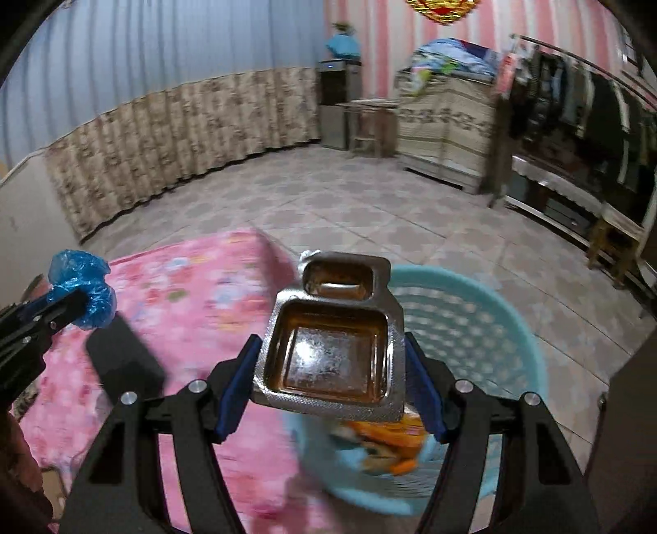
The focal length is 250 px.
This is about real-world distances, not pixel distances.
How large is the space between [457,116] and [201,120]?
213.3 centimetres

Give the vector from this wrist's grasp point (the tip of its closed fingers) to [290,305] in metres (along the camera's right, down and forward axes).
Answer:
(-0.020, -0.019, -0.009)

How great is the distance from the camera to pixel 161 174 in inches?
69.91

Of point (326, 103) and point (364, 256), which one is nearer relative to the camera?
point (364, 256)

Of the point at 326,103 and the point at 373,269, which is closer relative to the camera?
the point at 373,269

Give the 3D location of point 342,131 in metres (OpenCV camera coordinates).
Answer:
(0.125, -1.448, 2.373)

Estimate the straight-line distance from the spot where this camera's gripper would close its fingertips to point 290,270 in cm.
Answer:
40.8

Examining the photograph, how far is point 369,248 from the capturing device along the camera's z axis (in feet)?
3.750

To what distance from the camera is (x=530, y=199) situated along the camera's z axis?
52.64 inches

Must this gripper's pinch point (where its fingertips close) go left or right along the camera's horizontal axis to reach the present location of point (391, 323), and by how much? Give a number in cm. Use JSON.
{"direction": "right", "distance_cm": 2.7}

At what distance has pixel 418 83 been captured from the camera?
1390mm

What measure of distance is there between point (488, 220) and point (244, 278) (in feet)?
5.095

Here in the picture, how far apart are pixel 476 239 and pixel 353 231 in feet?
2.201

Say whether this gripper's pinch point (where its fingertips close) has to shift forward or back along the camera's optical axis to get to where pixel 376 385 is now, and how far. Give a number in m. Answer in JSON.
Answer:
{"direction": "back", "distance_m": 0.032}

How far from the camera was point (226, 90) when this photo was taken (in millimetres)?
1778

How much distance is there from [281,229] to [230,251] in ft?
3.196

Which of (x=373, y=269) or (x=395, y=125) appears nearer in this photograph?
(x=373, y=269)

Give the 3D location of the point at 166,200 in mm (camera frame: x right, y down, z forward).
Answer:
(-1413, -594, 1784)

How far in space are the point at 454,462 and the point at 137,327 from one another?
13.22 inches

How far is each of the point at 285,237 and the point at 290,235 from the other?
29 millimetres

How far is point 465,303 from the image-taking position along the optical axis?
0.861 feet

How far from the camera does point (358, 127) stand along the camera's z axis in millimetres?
2301

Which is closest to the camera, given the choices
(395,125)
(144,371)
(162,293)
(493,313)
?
(144,371)

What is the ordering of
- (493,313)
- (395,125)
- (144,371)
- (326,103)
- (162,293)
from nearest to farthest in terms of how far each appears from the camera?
(144,371), (493,313), (162,293), (395,125), (326,103)

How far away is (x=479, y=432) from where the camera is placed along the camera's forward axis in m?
0.050

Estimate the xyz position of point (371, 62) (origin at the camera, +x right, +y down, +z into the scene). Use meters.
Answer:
(0.426, -2.148, 1.944)

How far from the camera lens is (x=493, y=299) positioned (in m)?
0.235
